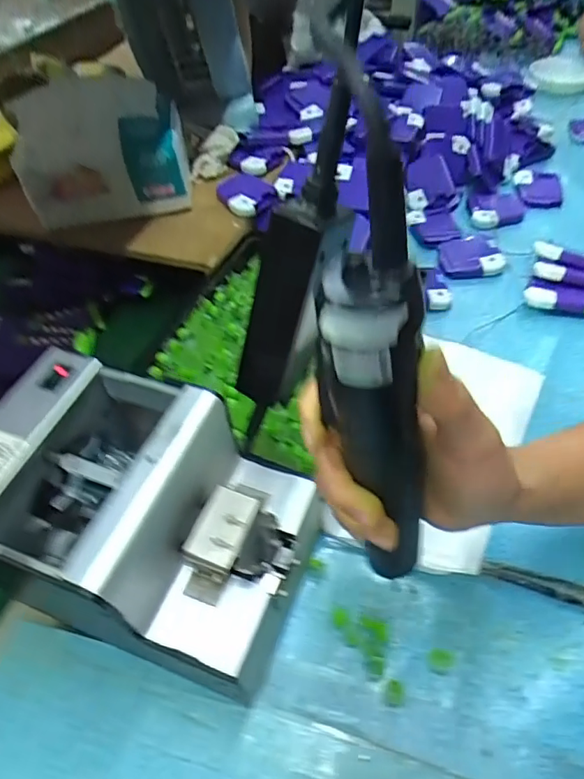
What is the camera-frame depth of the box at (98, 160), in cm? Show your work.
Edges: (11, 154), (187, 155)
True size across the view ≈ 18.9 cm
Size in pixels = √((187 − 11)² + (155 − 154)²) = 176 px
Focal length ≈ 540 px
Distance = focal length × true size / size in pixels = 540 × 18.9 / 176 = 58.0 cm
